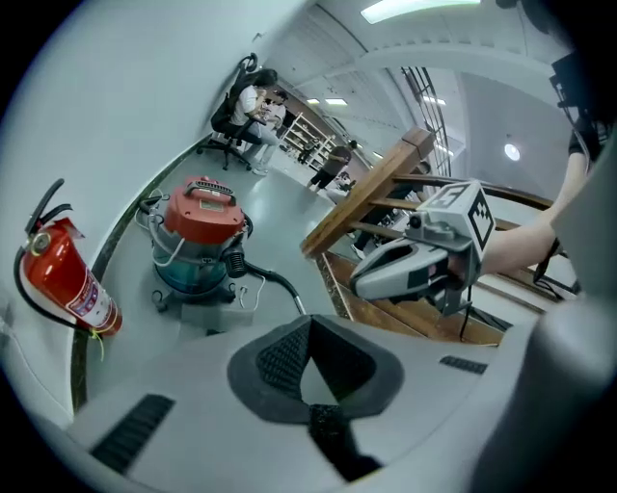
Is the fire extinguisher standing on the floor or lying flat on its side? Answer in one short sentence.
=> The fire extinguisher is standing on the floor.
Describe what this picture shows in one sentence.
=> A fisheye view of an indoor workspace shows a red-topped vacuum cleaner and a fire extinguisher near a wall, a hand holding a gripper device with printed markers beside a wooden structure, and people in the background.
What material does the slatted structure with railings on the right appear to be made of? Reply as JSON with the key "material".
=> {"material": "wood"}
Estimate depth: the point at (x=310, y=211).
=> 2.10 metres
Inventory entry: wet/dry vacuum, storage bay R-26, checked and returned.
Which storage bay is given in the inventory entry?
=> Bay R-26
